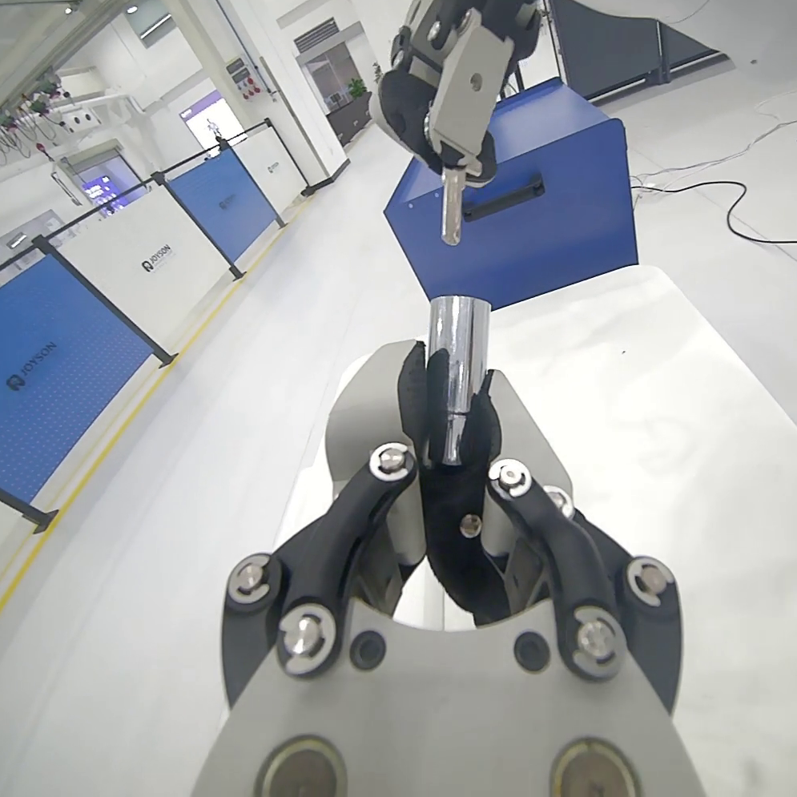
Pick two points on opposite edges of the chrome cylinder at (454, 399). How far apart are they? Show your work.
Physical span ≈ 5.1 cm
Opposite edges: (451, 465), (461, 296)
Span in pixels = √((461 - 451)² + (465 - 296)²) = 169 px
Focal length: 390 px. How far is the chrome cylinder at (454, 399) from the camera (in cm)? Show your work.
Distance = focal length · physical span / span in pixels = 390 · 5.1 / 169 = 11.8 cm
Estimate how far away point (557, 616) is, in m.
0.06
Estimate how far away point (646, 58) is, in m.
3.17
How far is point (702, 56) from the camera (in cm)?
315.1
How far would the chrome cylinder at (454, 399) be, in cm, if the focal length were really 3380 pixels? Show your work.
Distance = focal length · physical span / span in pixels = 3380 · 5.1 / 169 = 102.0 cm
